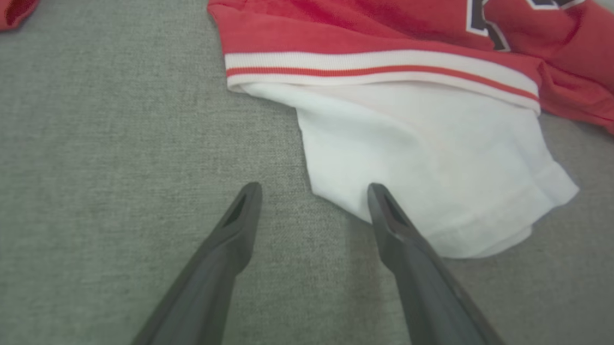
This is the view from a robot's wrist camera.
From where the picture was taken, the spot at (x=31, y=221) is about 8.5 centimetres away.
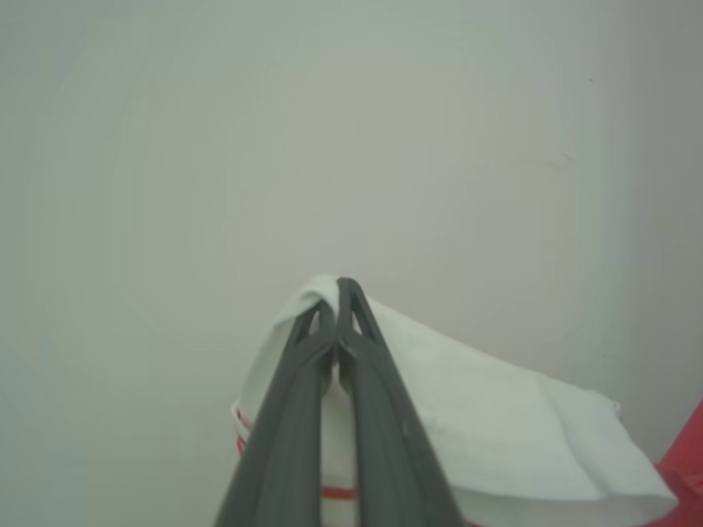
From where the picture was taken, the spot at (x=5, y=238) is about 25.1 centimetres away.
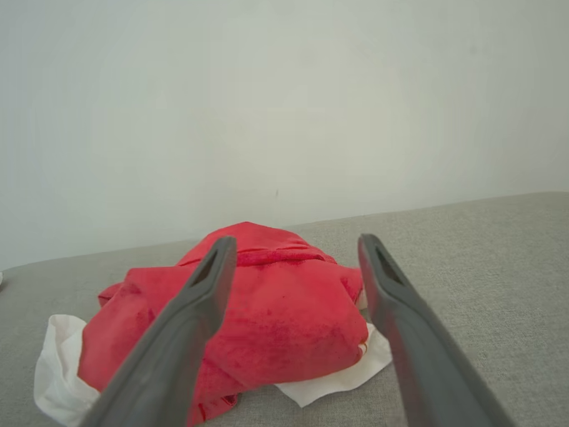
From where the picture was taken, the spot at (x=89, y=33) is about 58.7 centimetres away.
